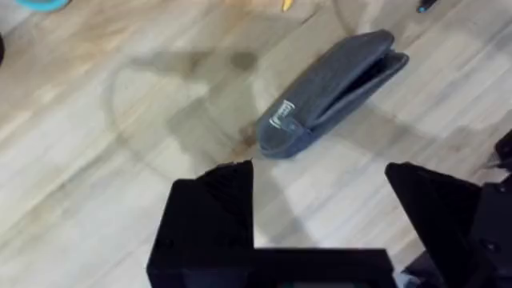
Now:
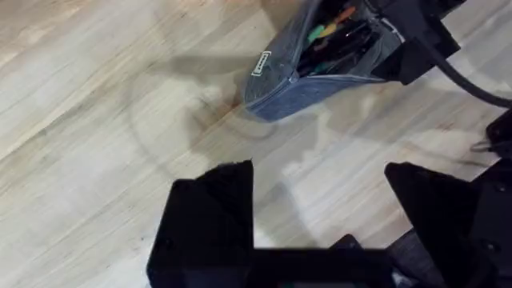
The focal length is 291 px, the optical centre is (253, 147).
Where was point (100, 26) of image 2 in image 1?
[113, 78]
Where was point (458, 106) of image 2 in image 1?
[467, 127]
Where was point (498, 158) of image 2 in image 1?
[507, 173]
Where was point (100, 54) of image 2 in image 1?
[115, 106]
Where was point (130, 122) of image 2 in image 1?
[149, 170]
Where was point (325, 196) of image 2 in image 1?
[343, 224]
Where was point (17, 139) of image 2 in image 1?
[37, 196]
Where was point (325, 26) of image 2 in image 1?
moved
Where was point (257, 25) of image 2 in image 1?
[268, 64]
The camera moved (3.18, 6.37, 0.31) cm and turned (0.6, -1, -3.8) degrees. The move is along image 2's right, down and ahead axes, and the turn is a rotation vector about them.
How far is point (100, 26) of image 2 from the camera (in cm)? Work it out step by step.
In image 1: (113, 78)
Lens distortion: small
Corrected for the turn = (113, 78) rotated by (-0.6, 1, 3.8) degrees = (124, 73)
Disparity in y = 73 − 26 = 47 px
Pixels from centre = 73 − 147 = -74 px
Depth = (focal length × move down − pixels from centre × move ahead) ÷ disparity = (291 × 6.37 − (-74) × 0.31) ÷ 47 = (1853.67 − (-22.94)) ÷ 47 = 1876.61 ÷ 47 = 39.9 cm
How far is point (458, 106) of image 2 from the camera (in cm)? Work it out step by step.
In image 1: (467, 127)
Lens distortion: small
Corrected for the turn = (467, 127) rotated by (-0.6, 1, 3.8) degrees = (476, 144)
Disparity in y = 144 − 106 = 38 px
Pixels from centre = 144 − 147 = -3 px
Depth = (focal length × move down − pixels from centre × move ahead) ÷ disparity = (291 × 6.37 − (-3) × 0.31) ÷ 38 = (1853.67 − (-0.93)) ÷ 38 = 1854.6 ÷ 38 = 48.8 cm
